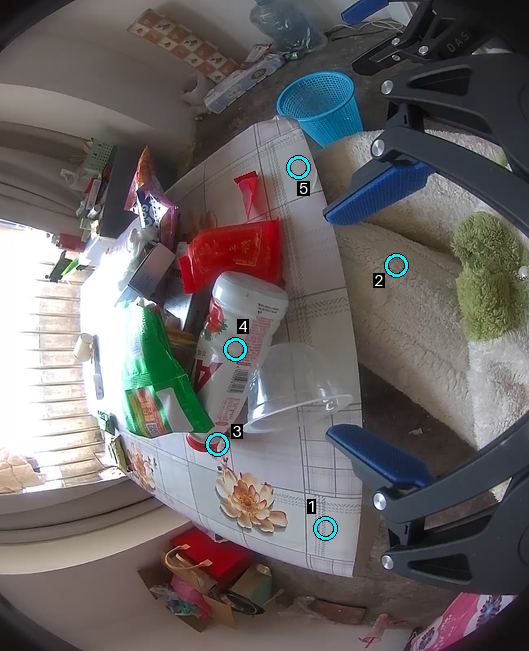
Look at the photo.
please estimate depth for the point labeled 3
about 267 mm
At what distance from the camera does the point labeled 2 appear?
about 203 mm
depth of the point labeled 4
about 203 mm
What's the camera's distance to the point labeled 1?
about 195 mm
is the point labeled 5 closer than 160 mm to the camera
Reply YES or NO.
NO
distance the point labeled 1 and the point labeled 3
about 161 mm
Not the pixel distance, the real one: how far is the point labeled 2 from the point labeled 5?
about 149 mm
